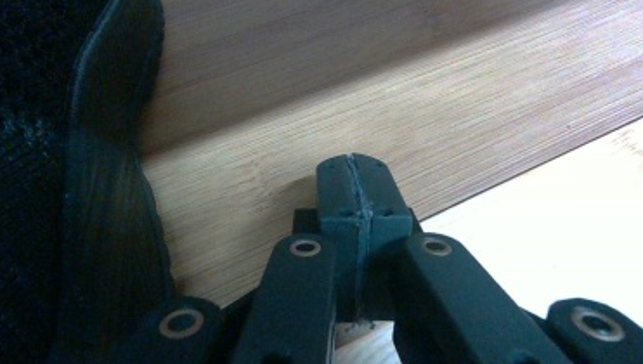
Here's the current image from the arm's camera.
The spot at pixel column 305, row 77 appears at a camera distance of 5.6 inches.
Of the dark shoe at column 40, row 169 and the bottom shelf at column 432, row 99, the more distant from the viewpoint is the bottom shelf.
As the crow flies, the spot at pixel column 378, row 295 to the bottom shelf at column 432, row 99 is 3.1 inches.
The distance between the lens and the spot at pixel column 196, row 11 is 6.3 inches.
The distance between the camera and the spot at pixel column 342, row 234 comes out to 3.1 inches.
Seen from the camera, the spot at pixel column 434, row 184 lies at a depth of 4.7 inches.
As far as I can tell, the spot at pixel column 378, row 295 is 3.3 inches from the camera.
